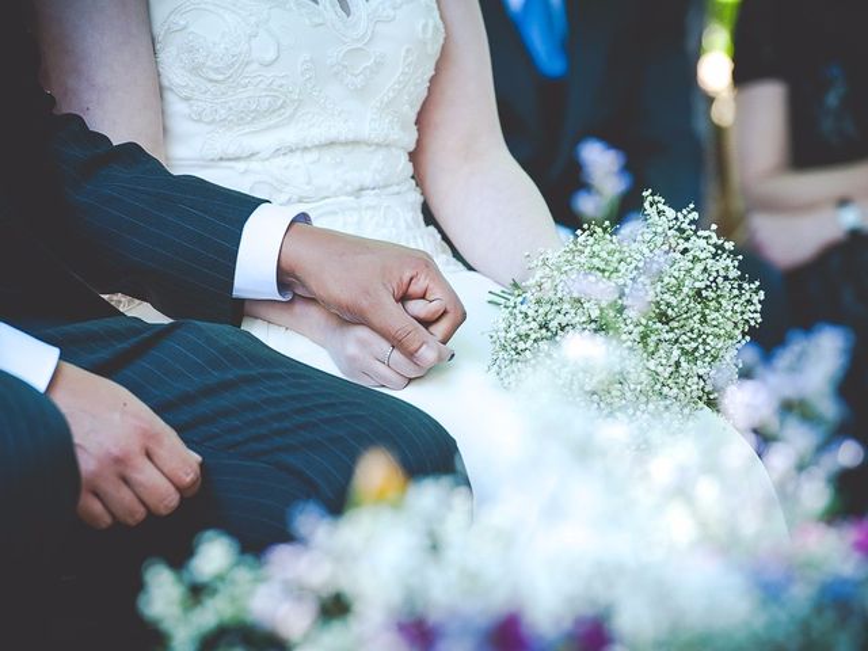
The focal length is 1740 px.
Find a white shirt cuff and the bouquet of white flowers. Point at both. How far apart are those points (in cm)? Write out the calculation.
White shirt cuff: at (262, 254), depth ≈ 154.4 cm
Bouquet of white flowers: at (635, 309), depth ≈ 147.9 cm
Difference across the image ≈ 32.7 cm
Depth difference = 154.4 - 147.9 = 6.5 cm
Distance = √(difference across the image² + depth difference²) = √(32.7² + 6.5²) = 33.3 cm
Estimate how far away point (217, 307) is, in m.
1.58
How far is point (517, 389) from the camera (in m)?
1.50
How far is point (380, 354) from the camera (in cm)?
154.9
